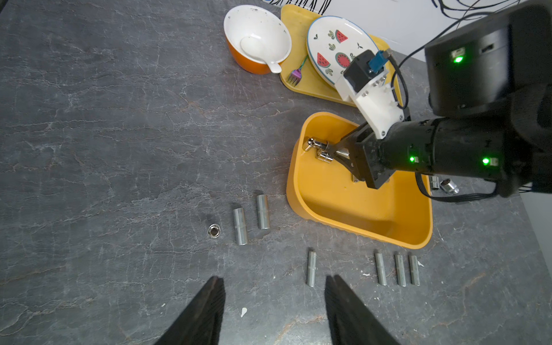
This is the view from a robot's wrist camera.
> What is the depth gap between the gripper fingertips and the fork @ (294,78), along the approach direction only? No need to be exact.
0.36 meters ahead.
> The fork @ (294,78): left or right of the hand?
Should be right.
